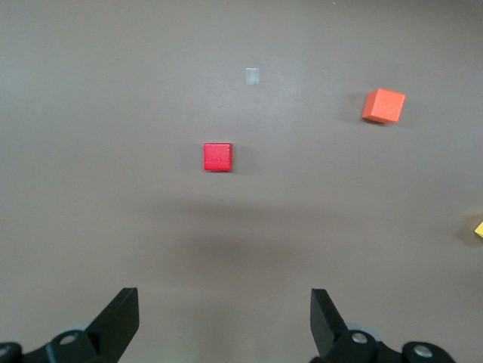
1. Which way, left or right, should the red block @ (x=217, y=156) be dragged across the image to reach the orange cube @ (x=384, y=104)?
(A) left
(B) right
B
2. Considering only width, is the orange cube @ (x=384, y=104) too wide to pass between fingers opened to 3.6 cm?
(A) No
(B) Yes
B
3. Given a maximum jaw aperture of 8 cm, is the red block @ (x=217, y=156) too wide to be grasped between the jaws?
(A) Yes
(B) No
B
